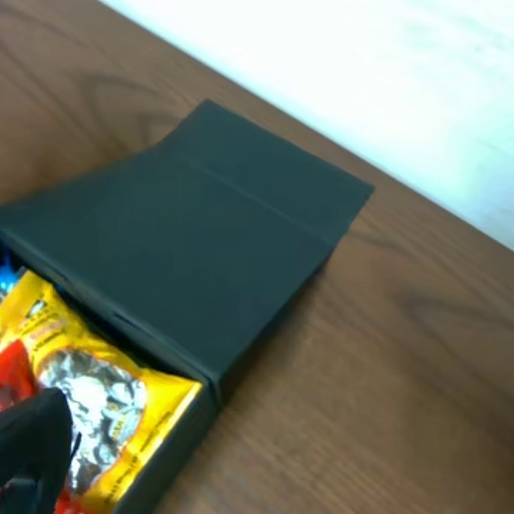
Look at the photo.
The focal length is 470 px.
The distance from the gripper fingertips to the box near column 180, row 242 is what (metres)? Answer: ~0.272 meters
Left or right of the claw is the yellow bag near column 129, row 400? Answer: left
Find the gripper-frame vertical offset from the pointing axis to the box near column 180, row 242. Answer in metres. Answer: 0.066 meters down
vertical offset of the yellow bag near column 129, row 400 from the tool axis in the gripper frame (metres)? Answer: 0.128 meters down
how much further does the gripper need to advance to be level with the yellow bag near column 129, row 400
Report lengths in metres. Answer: ~0.149 meters
